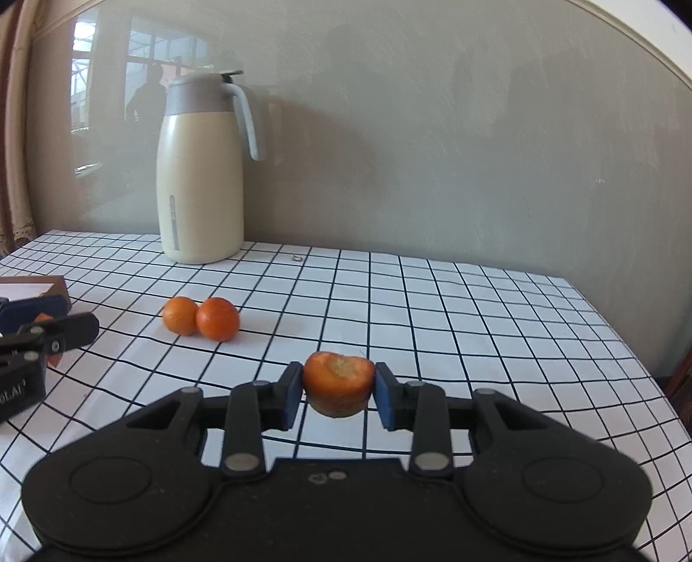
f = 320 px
viewer distance to the surface at [478, 530] (mm) = 38
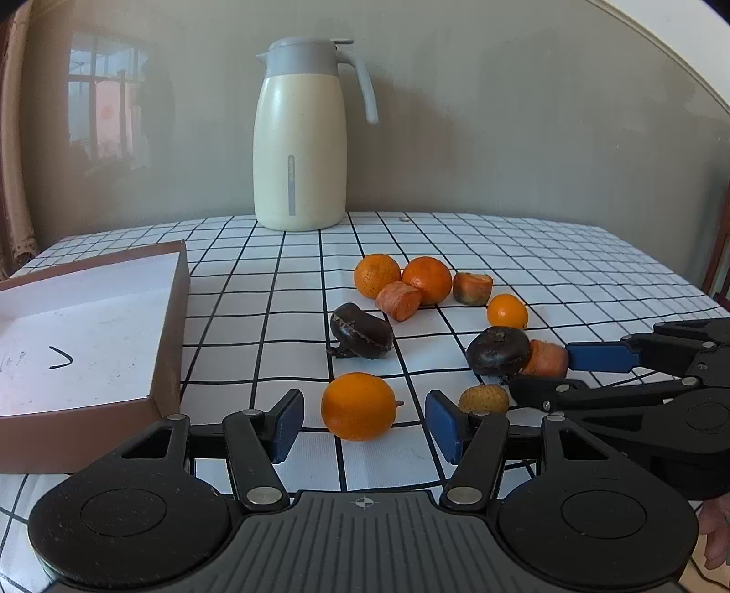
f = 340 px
viewer distance to the surface at [629, 127] (mm) = 526
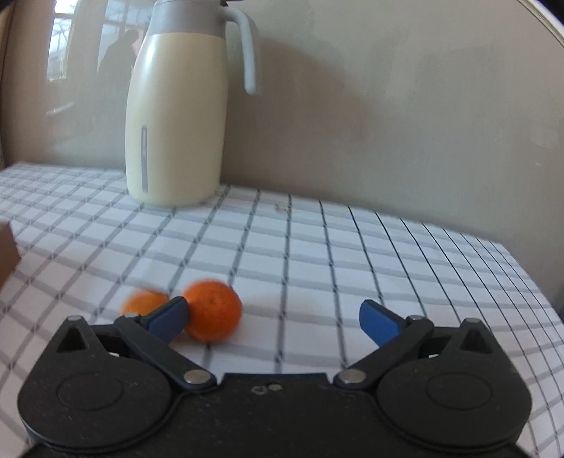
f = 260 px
viewer distance to the surface at [300, 268] (mm) = 257
